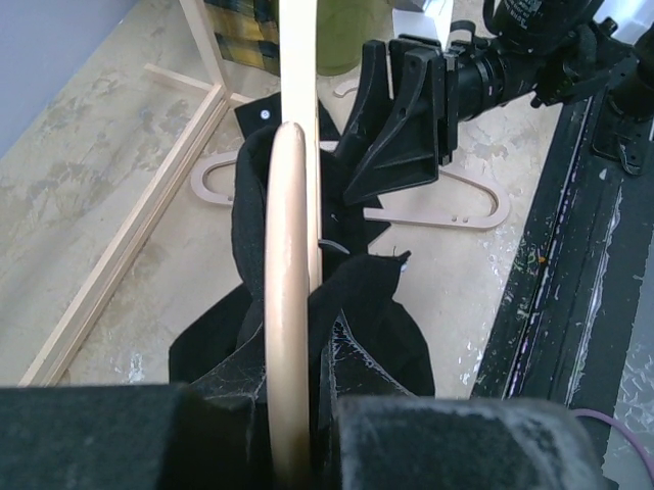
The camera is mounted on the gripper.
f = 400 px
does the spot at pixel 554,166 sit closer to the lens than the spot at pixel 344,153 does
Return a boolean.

false

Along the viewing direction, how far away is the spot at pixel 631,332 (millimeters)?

463 millimeters

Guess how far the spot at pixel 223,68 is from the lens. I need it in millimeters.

521 millimeters

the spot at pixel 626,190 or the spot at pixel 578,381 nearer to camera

the spot at pixel 578,381

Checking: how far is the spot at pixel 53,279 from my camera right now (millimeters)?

497 millimeters

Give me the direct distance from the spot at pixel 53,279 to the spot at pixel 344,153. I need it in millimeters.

414 millimeters

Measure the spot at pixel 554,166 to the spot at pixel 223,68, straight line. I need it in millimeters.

471 millimeters

